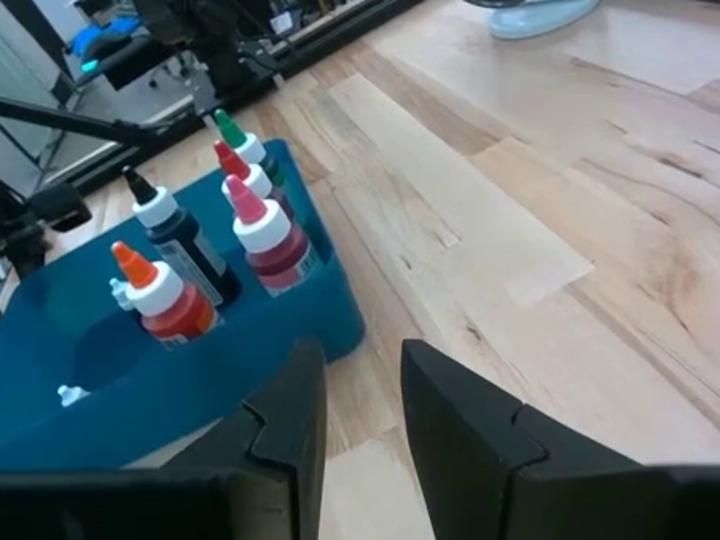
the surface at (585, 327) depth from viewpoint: 10.3 inches
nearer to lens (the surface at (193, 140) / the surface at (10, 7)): The surface at (193, 140)
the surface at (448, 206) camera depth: 14.5 inches
